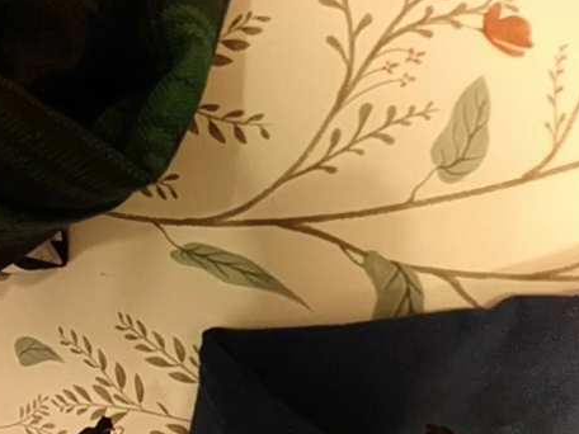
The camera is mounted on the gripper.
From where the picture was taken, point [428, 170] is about 4 inches away.
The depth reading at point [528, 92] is 4 inches.
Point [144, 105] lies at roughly 3 inches from the camera.
